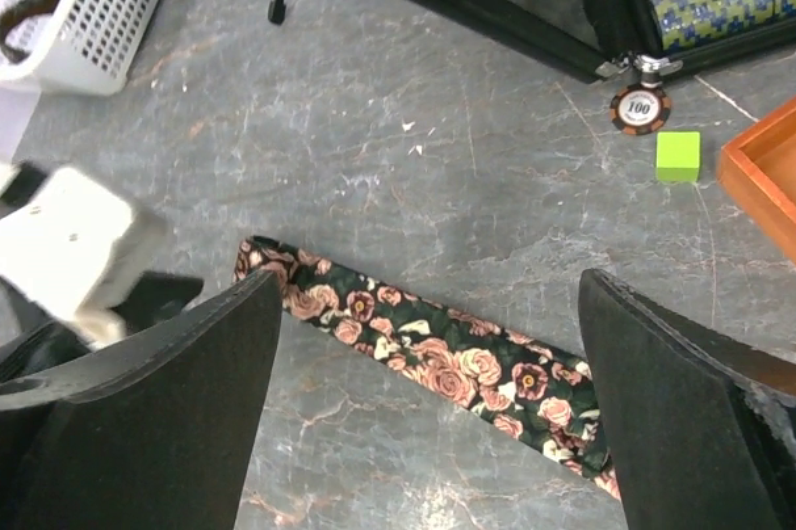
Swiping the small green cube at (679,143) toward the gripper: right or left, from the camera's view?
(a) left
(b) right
a
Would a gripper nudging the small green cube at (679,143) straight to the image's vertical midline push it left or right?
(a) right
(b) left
b
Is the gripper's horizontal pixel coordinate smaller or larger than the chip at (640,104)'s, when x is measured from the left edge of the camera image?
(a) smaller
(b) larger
a
